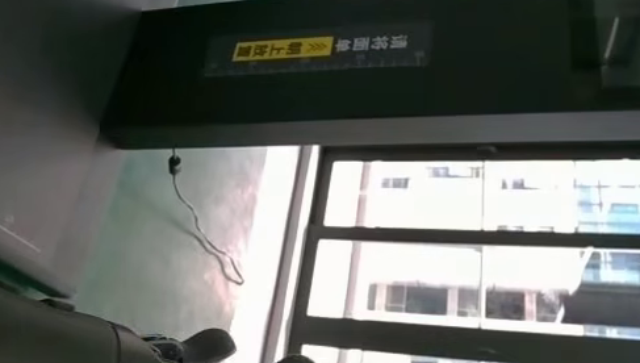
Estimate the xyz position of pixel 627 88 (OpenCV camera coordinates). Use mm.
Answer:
(217, -65, 412)

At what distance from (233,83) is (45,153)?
0.168m

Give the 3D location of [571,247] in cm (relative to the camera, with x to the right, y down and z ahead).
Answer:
(143.2, 38.4, 326.4)

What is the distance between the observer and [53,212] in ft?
1.501

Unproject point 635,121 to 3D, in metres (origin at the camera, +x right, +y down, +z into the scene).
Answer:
(0.224, -0.042, 0.414)

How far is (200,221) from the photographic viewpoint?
2.493ft

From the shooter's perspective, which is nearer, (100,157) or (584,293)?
(100,157)

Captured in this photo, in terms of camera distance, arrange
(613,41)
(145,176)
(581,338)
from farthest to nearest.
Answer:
1. (581,338)
2. (145,176)
3. (613,41)

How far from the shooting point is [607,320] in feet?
9.836

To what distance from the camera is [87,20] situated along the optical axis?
0.506 metres

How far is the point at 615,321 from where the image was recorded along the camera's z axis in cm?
298.3

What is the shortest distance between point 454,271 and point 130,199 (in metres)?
2.975

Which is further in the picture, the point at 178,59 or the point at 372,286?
the point at 372,286

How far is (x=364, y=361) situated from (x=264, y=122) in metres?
2.888

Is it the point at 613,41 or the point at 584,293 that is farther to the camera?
the point at 584,293

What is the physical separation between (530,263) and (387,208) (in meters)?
0.930

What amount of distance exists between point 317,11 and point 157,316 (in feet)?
1.290

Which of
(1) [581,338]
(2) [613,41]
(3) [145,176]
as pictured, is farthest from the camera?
(1) [581,338]

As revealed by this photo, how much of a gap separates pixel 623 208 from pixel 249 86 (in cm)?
338.3

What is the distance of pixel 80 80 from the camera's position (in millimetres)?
493

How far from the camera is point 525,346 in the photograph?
299.2 centimetres

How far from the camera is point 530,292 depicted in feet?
10.439

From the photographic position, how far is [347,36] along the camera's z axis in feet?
1.638
